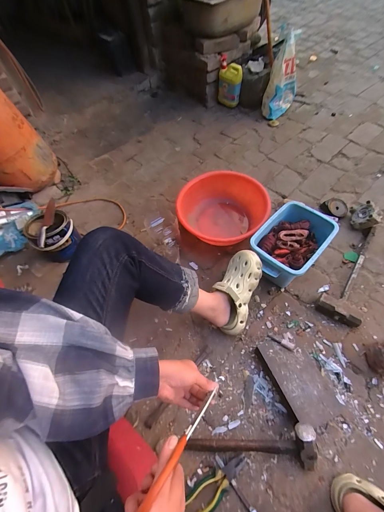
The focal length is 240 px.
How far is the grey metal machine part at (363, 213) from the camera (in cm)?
92.3
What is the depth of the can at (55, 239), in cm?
97.0
